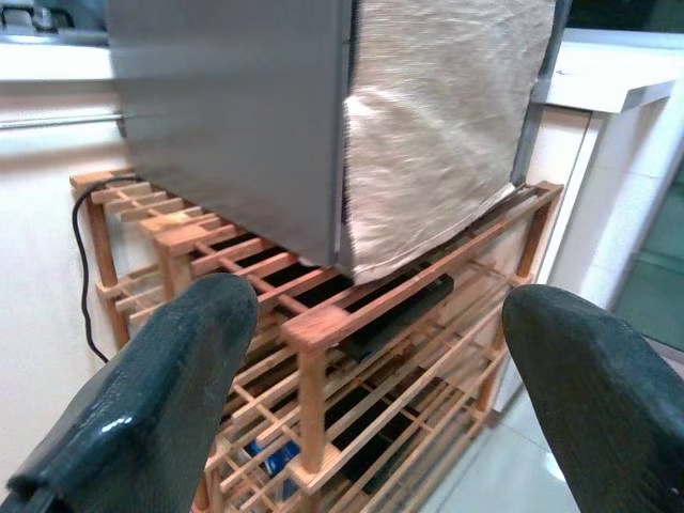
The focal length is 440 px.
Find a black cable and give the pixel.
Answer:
(83,258)

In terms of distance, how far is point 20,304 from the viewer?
0.610m

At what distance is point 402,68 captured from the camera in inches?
12.89

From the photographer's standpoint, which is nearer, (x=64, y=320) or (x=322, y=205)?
(x=322, y=205)

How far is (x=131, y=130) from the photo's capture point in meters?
0.604

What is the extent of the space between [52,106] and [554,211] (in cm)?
78.8

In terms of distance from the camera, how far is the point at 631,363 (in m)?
0.065

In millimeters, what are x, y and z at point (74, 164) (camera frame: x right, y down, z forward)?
(-375, -127, 601)

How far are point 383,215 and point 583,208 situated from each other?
0.644 meters

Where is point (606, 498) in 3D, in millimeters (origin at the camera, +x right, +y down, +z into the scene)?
(41, 38, 68)

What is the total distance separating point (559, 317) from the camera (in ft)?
0.265

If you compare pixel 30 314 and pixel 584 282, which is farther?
pixel 584 282

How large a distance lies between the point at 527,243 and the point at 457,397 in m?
0.322

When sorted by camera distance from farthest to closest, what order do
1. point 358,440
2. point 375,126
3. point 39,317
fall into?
point 39,317, point 358,440, point 375,126

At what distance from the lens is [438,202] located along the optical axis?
0.429 m

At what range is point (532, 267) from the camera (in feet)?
2.704

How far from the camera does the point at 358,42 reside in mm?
308

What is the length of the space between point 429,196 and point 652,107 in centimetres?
94.6
